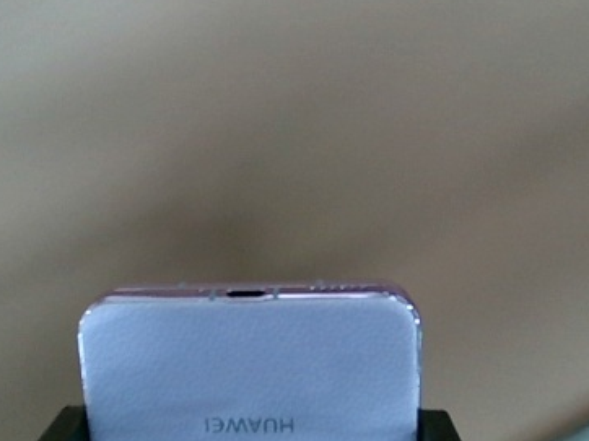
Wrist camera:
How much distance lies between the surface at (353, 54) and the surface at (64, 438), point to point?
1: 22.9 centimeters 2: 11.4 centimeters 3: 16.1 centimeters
1
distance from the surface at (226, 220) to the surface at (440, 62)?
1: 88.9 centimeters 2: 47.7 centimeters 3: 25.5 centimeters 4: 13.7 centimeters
4
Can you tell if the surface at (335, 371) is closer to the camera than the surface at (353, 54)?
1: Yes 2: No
1
